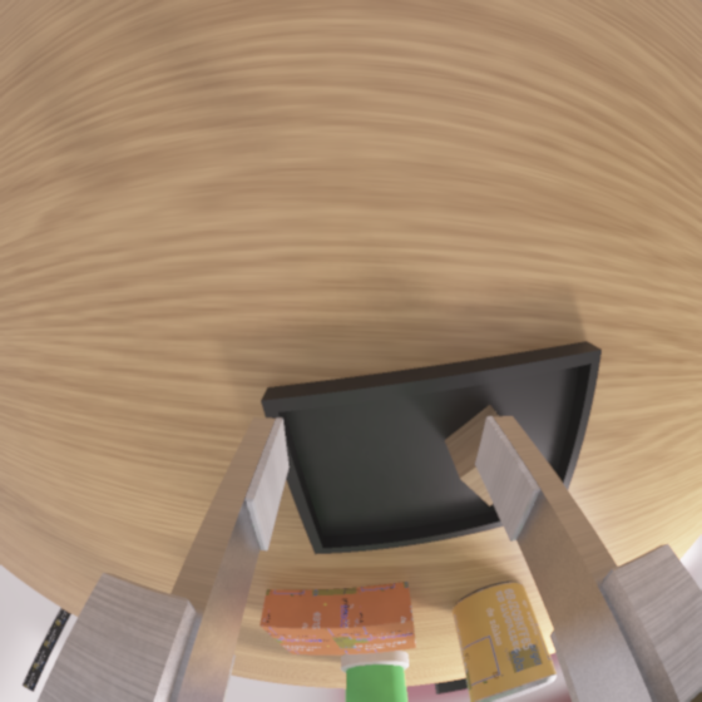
Query: Which is nearer to us in this shot, the spot at pixel (485, 68) or the can at (502, 643)?
1. the can at (502, 643)
2. the spot at pixel (485, 68)
Result: 2
Query: Does the gap between the lens and the tray at (401, 443) exceed 2.9 inches?
1. No
2. Yes
Result: 2
Query: Depth estimate for the spot at pixel (285, 518), please.
1. 7.0 inches
2. 4.7 inches
Result: 1
Query: Tell me the distance from the camera to the box at (341, 619).
1. 14.8 inches
2. 3.4 inches
3. 1.6 inches
4. 7.1 inches
Result: 4
Query: Of the spot at pixel (642, 334) and the spot at pixel (475, 161), which has the smaller depth?
1. the spot at pixel (475, 161)
2. the spot at pixel (642, 334)
Result: 1
Query: Guess how far the spot at pixel (303, 449) is from the lens.
1. 3.1 inches
2. 1.6 inches
3. 0.8 inches
4. 6.1 inches
Result: 4
